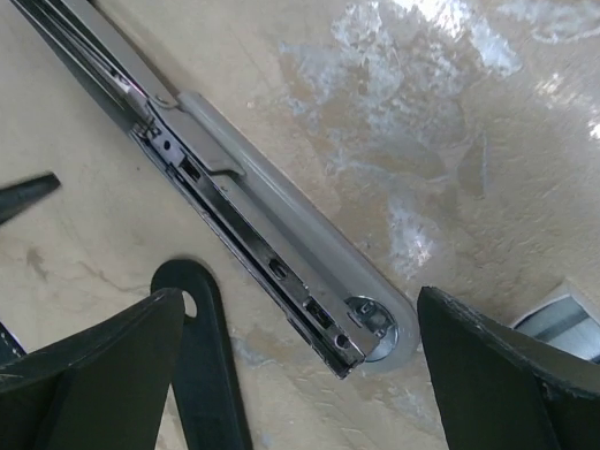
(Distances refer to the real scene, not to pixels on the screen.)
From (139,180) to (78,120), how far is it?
0.172ft

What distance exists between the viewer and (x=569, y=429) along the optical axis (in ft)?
0.207

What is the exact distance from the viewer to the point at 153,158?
19.7 cm

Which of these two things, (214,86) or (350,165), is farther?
(214,86)

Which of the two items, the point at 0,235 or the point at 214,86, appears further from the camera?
the point at 0,235

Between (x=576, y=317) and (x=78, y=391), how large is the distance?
0.146 meters

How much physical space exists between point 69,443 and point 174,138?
0.135 m

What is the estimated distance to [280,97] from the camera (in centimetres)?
19.3

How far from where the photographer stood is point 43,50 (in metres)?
0.252

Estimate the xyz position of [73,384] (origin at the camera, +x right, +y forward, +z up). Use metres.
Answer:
(-0.040, 0.077, -0.028)

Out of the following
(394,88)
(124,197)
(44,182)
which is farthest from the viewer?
(124,197)

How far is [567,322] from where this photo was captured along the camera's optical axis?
0.147 m

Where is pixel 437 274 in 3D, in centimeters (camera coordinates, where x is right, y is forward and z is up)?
(5.3, 17.5, -1.9)

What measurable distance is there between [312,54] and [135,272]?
14.9cm

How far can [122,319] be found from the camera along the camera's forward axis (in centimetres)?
11.0

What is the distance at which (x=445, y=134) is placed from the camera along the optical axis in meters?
0.166

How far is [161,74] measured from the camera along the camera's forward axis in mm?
218

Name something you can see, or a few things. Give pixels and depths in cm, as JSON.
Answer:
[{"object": "stapler", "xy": [271, 236], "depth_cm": 18.1}, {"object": "staples", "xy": [584, 323], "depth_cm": 14.4}]
